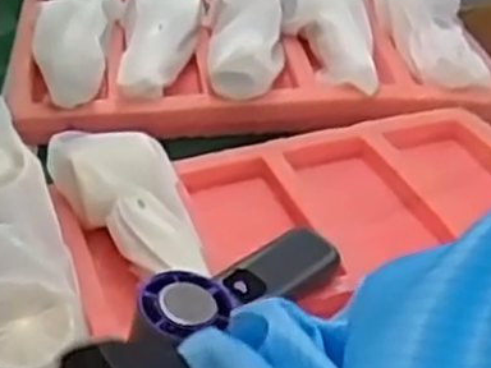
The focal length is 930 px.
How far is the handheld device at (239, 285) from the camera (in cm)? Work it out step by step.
Edge pixels: (135, 319), (338, 251)
Actual size ≈ 12.4 cm
Size in the image = √((338 - 135)² + (319 - 251)²) = 214 px
Distance = focal length · actual size / size in the image = 930 · 12.4 / 214 = 53.9 cm
